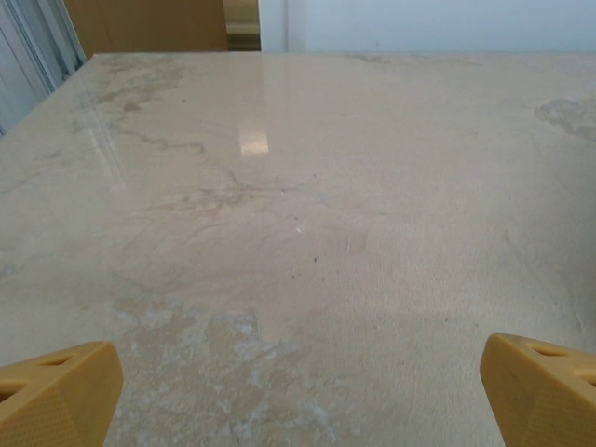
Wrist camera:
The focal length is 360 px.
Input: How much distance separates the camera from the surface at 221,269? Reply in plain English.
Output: The picture puts the surface at 221,269 at a depth of 7.7 inches.
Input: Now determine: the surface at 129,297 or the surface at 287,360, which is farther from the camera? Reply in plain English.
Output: Of the pair the surface at 129,297 and the surface at 287,360, the one farther out is the surface at 129,297.
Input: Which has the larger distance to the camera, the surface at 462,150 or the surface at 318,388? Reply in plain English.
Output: Of the surface at 462,150 and the surface at 318,388, the camera is farther from the surface at 462,150.
